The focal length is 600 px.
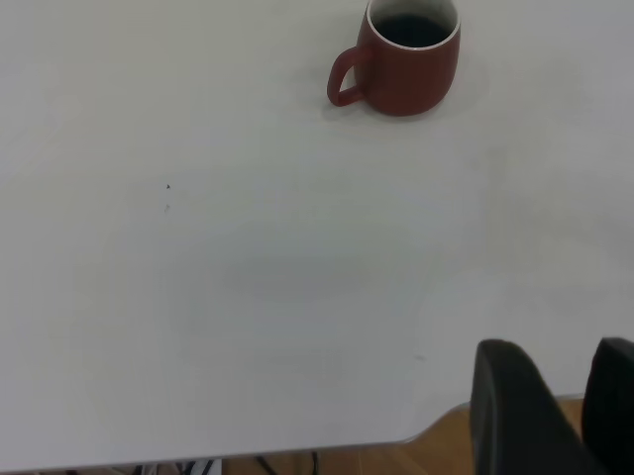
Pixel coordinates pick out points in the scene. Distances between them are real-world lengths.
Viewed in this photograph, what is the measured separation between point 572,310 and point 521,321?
43 millimetres

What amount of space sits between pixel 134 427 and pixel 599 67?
21.27 inches

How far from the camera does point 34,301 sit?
50.1 centimetres

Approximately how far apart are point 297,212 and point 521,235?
195 mm

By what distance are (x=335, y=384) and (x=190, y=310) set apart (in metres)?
0.133

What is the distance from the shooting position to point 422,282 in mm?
507

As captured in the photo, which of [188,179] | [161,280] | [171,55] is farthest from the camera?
[171,55]

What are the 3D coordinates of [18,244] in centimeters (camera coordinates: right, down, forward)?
(-26.1, 0.0, 52.4)

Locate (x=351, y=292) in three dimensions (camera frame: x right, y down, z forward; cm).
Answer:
(2.3, 4.0, 50.4)

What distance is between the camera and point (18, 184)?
1.805ft

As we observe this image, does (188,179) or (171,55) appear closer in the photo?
(188,179)

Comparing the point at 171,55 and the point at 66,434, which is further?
the point at 171,55

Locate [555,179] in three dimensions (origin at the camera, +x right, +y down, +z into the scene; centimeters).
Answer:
(20.8, -5.9, 55.0)

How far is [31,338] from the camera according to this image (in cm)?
48.8

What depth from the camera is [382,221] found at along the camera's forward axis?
1.748 ft

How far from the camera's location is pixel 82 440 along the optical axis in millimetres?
453

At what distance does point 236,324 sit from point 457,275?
0.188 m

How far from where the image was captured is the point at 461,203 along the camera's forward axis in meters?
0.540

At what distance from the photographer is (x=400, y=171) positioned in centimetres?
55.5

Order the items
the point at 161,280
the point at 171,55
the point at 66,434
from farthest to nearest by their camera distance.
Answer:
the point at 171,55 > the point at 161,280 > the point at 66,434

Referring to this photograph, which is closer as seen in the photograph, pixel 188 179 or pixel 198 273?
pixel 198 273

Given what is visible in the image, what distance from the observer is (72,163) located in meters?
0.560

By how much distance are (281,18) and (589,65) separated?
314mm
